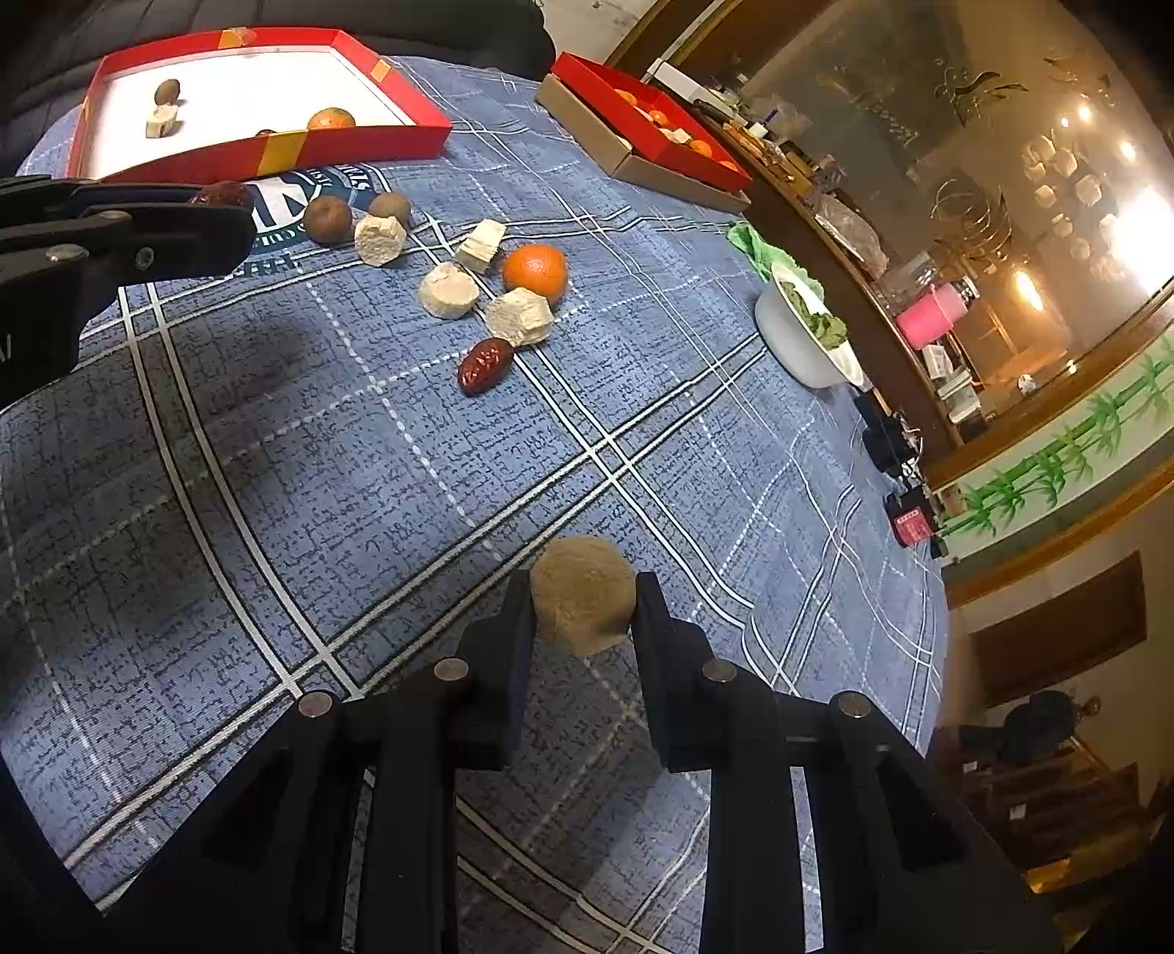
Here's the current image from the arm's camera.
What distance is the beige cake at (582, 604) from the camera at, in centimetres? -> About 10.1 centimetres
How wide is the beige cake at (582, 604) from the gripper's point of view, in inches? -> About 1.0 inches
